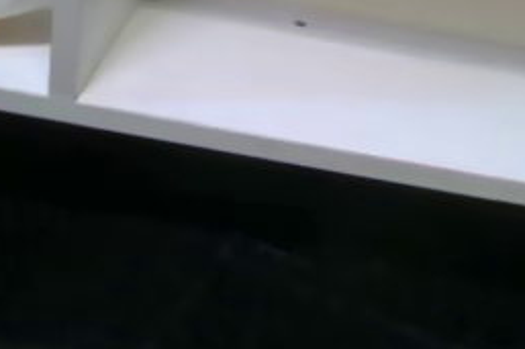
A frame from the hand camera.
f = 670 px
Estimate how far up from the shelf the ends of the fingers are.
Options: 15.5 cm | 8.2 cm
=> 8.2 cm
